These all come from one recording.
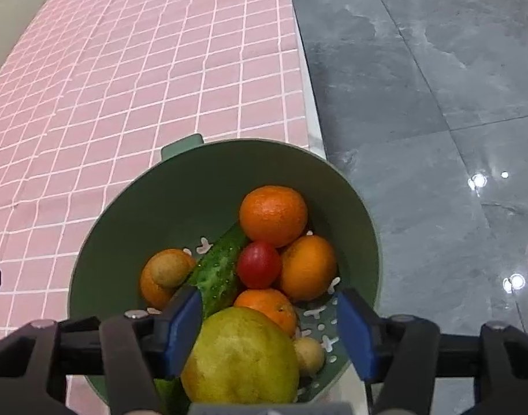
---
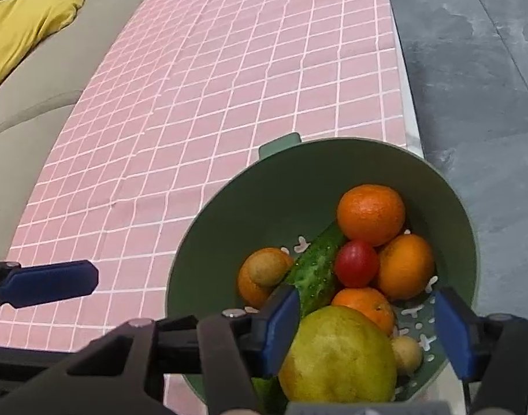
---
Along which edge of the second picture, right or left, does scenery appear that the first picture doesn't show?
left

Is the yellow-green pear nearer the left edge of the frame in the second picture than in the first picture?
no

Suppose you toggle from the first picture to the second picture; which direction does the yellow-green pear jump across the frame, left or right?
right

